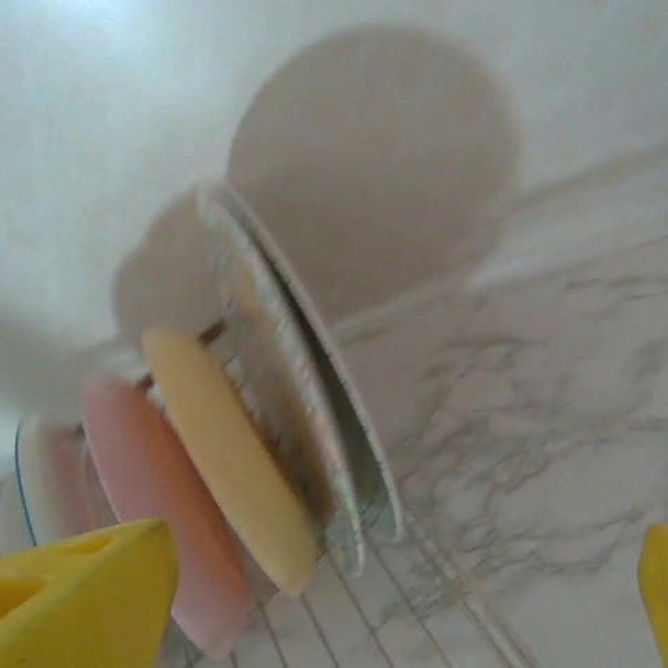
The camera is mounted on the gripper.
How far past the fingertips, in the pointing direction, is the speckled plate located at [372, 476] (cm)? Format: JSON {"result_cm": 16.0}
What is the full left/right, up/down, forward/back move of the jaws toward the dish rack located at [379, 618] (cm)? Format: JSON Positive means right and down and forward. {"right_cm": -2.0, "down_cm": 26.2, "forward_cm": 19.3}
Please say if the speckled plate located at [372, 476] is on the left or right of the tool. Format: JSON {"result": "left"}
